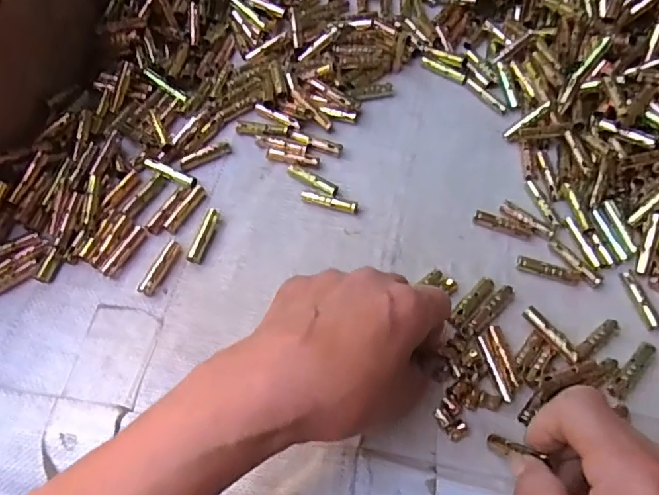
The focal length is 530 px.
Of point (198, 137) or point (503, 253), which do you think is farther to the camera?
point (198, 137)

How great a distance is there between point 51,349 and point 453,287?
0.250 m

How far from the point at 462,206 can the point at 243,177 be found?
6.28 inches

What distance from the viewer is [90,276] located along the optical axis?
341 millimetres

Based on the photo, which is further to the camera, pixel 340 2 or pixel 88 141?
pixel 340 2

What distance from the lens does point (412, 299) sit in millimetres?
256

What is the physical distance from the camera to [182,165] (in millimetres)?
382

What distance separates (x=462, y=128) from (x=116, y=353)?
293 millimetres

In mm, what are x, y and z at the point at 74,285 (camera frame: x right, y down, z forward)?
(-164, 24, 339)

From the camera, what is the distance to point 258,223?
0.366 m

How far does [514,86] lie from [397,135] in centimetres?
10.2

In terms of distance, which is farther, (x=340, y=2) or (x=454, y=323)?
(x=340, y=2)

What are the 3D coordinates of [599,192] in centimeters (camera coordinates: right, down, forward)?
(18.8, -3.9, 36.9)

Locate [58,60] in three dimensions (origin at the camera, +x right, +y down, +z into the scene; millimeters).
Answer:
(-195, -135, 381)

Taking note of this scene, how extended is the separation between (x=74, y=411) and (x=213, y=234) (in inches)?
5.32

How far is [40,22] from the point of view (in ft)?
1.167

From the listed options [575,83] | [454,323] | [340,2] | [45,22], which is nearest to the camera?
[454,323]

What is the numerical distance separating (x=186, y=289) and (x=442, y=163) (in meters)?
0.204

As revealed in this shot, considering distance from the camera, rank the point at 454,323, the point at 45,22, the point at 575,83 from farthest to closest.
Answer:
the point at 575,83, the point at 45,22, the point at 454,323

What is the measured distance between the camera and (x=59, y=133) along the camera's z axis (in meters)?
0.381

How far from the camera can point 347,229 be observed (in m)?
0.363

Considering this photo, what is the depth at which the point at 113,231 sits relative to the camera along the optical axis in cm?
35.5

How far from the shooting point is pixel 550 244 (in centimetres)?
35.2
